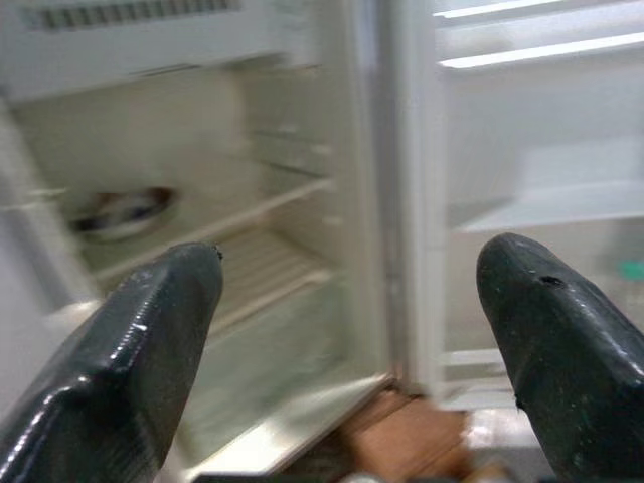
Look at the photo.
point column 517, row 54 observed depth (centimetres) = 43
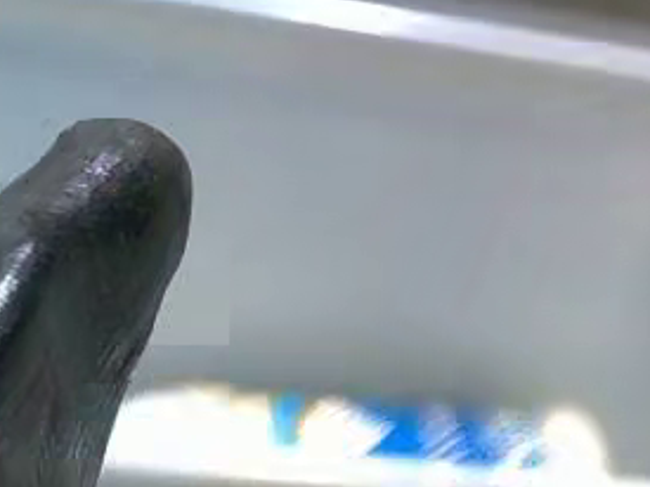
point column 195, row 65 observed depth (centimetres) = 22
